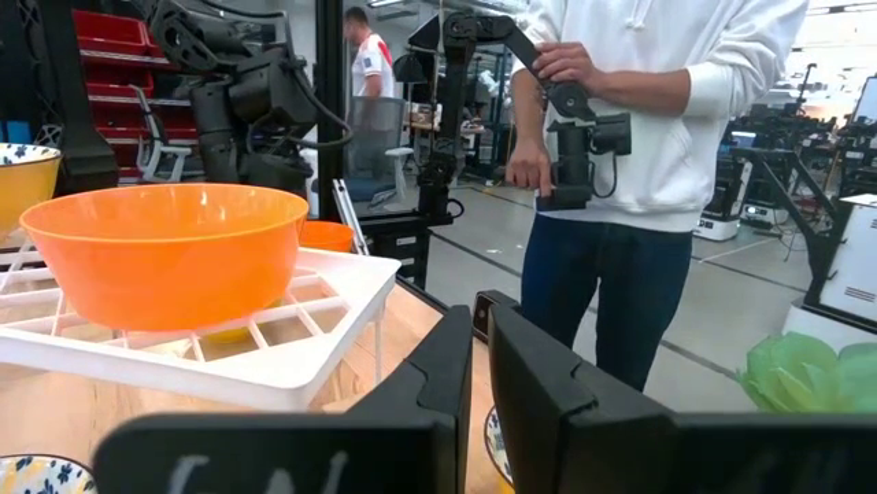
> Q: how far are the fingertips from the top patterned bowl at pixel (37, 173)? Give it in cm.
31.7 cm in a straight line.
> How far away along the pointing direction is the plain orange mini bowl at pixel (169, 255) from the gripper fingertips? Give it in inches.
2.7 in.
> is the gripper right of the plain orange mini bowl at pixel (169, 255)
Yes
